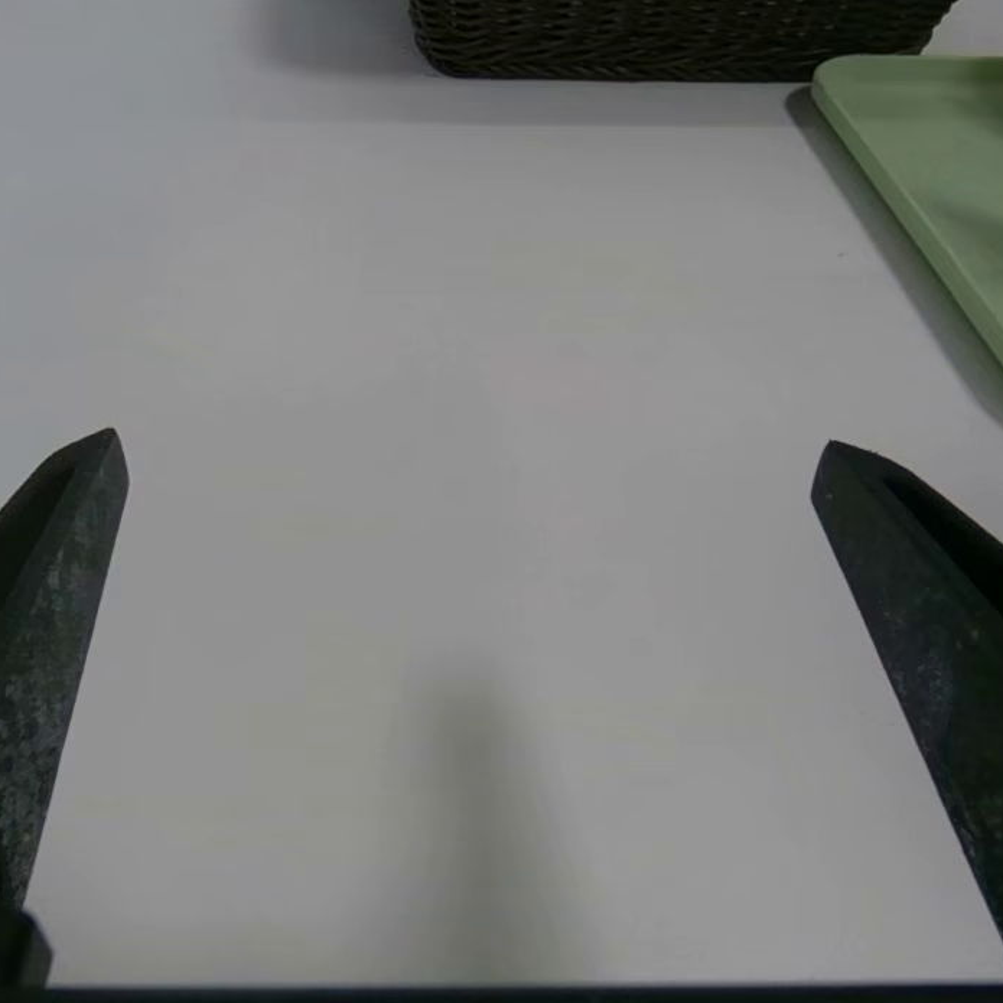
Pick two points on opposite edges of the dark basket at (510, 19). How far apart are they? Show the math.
True size ≈ 23.3 cm
Opposite edges: (413, 22), (937, 22)
Apparent size = 937 - 413 = 524 px
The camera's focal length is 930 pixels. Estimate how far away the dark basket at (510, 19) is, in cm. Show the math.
Distance = focal length * true size / apparent size = 930 * 23.3 / 524 = 41.4 cm
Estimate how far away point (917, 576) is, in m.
0.10
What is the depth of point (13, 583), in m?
0.09
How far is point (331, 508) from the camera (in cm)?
24.3
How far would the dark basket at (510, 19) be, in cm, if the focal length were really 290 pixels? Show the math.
Distance = focal length * true size / apparent size = 290 * 23.3 / 524 = 12.9 cm
